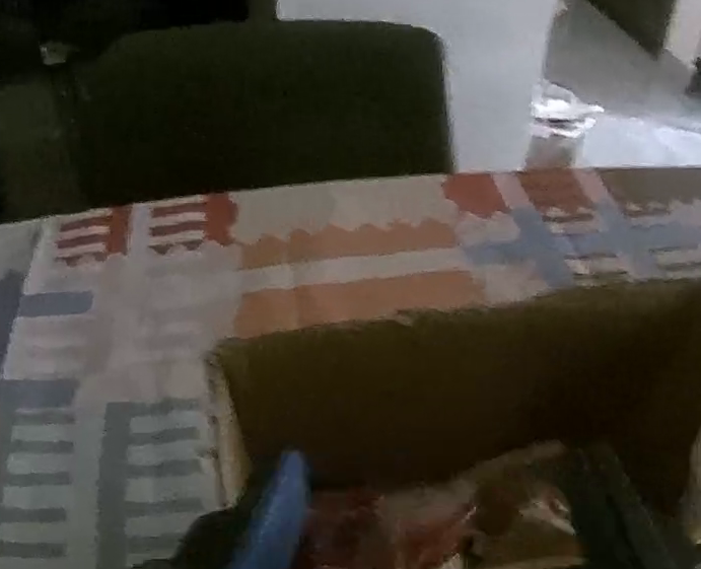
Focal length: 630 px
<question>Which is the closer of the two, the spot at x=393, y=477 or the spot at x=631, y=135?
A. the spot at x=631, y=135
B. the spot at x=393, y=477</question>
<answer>B.</answer>
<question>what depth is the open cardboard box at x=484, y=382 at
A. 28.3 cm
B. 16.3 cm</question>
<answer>A.</answer>
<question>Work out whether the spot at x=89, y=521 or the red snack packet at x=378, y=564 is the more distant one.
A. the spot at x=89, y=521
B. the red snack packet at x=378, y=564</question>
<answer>A.</answer>
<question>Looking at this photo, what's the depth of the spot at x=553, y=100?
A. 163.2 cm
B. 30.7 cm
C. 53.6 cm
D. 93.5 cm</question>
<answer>A.</answer>
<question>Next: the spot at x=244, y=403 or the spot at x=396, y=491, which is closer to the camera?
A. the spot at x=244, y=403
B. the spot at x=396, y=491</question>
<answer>A.</answer>
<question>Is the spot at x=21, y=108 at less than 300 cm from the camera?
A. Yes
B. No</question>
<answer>A.</answer>
